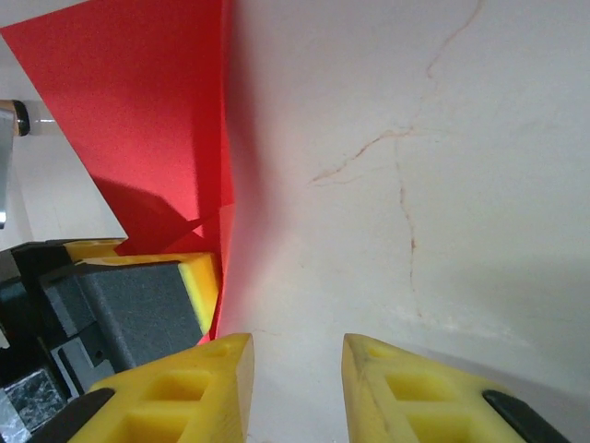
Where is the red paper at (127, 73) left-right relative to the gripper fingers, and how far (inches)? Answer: Roughly 2.9 inches left.
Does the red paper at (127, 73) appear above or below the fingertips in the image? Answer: In the image, the red paper at (127, 73) is above the fingertips.
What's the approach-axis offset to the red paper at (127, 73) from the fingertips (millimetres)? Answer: That'd be 96 millimetres.
